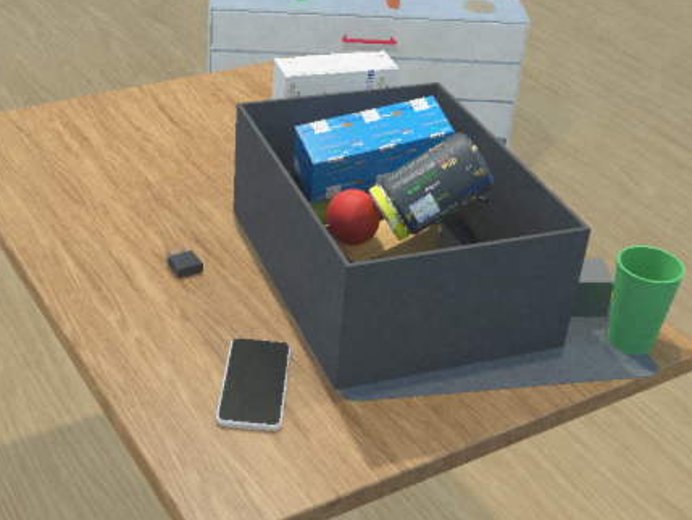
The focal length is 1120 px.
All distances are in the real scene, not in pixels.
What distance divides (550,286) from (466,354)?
0.411ft

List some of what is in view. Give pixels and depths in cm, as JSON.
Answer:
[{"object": "cup", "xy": [642, 297], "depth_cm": 132.7}, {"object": "jar", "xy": [433, 186], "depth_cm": 129.4}, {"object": "phone", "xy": [254, 385], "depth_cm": 126.4}, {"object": "box", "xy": [365, 146], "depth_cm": 144.6}]

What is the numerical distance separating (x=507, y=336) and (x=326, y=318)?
0.733 feet

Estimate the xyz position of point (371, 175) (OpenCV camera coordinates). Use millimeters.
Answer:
(34, -112, 1481)

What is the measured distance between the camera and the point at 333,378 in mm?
1280

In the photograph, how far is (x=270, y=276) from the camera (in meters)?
1.457

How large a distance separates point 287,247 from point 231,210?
0.794ft

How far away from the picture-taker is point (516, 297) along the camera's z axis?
1.307 metres

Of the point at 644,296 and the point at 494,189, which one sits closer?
the point at 644,296

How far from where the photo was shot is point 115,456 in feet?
7.916

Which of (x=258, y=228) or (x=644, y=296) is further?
(x=258, y=228)

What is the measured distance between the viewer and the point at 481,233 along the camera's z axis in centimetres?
152.8

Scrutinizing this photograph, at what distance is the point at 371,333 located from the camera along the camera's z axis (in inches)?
49.31

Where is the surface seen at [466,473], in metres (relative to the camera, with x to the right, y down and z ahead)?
(0.261, 0.462, 2.464)

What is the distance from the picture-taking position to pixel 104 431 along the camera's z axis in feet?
8.107

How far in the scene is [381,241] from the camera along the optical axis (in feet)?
4.565

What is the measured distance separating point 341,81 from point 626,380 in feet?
1.850
